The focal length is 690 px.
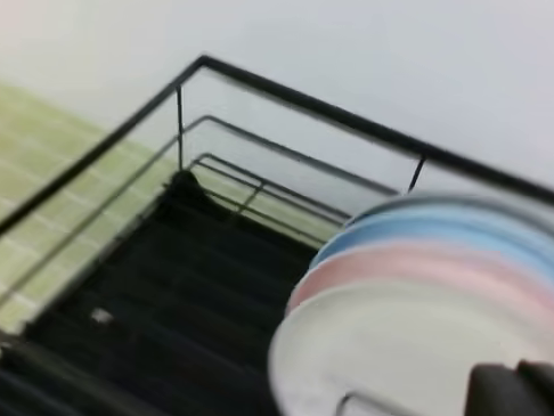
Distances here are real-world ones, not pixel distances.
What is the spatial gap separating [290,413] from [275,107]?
0.266m

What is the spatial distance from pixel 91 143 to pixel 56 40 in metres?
0.100

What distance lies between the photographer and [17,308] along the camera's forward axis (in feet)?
1.653

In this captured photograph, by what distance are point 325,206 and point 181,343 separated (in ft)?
0.591

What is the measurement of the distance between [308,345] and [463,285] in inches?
4.11

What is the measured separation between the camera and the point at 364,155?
0.567 meters

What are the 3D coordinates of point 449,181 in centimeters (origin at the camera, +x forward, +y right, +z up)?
(52.4, 12.7, 1.9)

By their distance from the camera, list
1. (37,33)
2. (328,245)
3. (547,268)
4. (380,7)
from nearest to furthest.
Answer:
(547,268) → (328,245) → (380,7) → (37,33)

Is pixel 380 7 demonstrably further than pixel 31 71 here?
No

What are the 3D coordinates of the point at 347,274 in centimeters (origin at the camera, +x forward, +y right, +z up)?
(35.5, 3.6, -3.4)

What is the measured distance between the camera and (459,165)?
0.483 m

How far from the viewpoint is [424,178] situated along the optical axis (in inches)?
21.19

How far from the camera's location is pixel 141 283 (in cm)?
52.8

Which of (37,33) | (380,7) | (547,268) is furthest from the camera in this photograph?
(37,33)

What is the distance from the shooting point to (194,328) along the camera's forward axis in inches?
19.77

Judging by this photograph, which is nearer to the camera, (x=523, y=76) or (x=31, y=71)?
(x=523, y=76)

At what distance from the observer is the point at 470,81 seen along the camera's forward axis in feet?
1.577

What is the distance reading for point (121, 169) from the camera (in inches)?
25.03

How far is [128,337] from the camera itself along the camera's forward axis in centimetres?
48.9

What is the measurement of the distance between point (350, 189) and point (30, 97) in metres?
0.348

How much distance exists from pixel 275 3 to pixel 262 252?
0.634ft

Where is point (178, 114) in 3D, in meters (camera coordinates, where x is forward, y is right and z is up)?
(0.576, -0.082, 0.078)
